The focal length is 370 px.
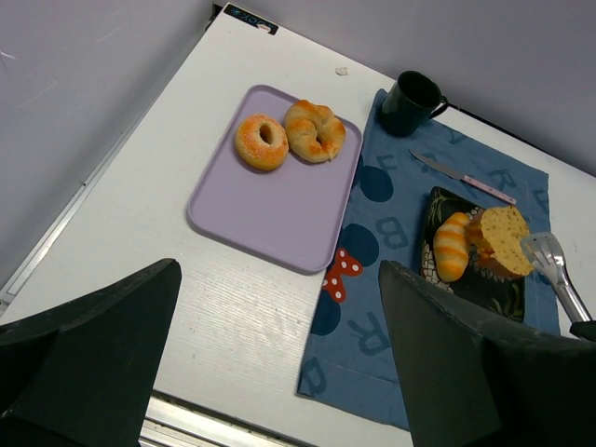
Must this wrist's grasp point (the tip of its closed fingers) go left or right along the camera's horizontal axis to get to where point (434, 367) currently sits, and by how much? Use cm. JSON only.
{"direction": "right", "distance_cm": 4.2}

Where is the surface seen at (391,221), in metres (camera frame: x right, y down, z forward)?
(0.167, -0.010, 0.605)

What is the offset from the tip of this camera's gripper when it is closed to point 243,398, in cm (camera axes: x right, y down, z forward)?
(-5.1, 18.7, 28.3)

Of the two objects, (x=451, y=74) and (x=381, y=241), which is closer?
(x=381, y=241)

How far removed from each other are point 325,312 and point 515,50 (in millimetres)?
605

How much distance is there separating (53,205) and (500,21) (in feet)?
2.559

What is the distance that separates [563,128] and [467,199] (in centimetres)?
34.4

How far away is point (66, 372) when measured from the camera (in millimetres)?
79

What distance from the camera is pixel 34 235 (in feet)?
1.488

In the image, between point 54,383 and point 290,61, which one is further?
point 290,61

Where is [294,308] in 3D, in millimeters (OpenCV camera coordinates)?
(5, 111, 497)

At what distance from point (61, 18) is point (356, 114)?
483mm

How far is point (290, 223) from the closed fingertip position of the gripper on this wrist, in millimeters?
401

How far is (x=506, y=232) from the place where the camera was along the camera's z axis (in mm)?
560

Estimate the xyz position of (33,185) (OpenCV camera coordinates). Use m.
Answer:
(-0.307, -0.049, 0.431)

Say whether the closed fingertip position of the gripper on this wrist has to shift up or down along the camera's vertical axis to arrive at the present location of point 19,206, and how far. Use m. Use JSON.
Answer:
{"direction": "up", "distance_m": 0.041}

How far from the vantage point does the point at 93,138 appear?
1.689 ft

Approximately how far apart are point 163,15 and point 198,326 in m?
0.475

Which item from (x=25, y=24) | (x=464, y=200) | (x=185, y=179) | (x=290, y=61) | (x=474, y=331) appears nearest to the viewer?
(x=474, y=331)

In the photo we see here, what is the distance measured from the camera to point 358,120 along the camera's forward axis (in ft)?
2.256

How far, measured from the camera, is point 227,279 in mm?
490

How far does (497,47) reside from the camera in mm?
679

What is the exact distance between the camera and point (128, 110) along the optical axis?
56.9cm

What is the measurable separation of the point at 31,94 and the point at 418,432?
45.2 cm

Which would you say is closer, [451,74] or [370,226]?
[370,226]

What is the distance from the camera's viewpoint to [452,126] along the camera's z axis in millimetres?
760

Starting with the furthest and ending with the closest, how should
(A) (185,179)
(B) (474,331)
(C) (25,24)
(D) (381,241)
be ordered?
(D) (381,241) > (A) (185,179) > (C) (25,24) > (B) (474,331)
